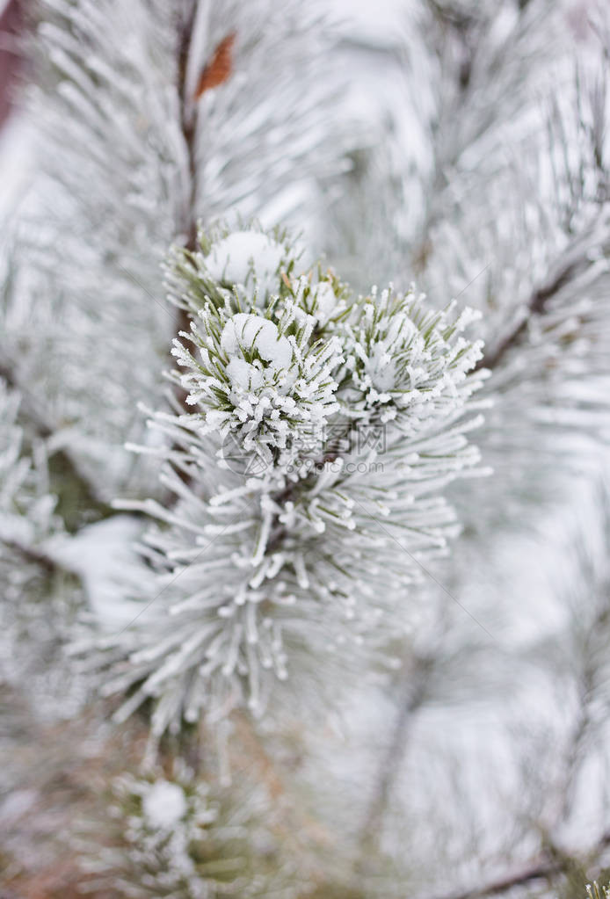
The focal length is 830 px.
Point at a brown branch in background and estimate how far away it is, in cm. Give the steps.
Location: (190, 126)
Edge pixels: (183, 402), (193, 3)
Span in pixels = sqrt((193 - 183)^2 + (402 - 3)^2) = 399 px
True span: about 18.5 cm
Depth = focal length * true span / span in pixels = 830 * 18.5 / 399 = 38.5 cm
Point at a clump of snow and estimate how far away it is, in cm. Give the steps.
Location: (248, 263)
Edge pixels: (210, 250), (278, 273)
Span in pixels = sqrt((278 - 210)^2 + (273 - 250)^2) = 72 px
True span: about 2.7 cm
Depth = focal length * true span / span in pixels = 830 * 2.7 / 72 = 31.1 cm
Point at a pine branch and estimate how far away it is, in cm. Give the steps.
Location: (531, 311)
Edge pixels: (479, 368), (581, 257)
Span in pixels = sqrt((581 - 479)^2 + (368 - 257)^2) = 151 px
True span: about 7.3 cm
Depth = focal length * true span / span in pixels = 830 * 7.3 / 151 = 40.1 cm
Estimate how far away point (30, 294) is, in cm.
48.9
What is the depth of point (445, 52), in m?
0.485
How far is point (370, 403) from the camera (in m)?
0.300
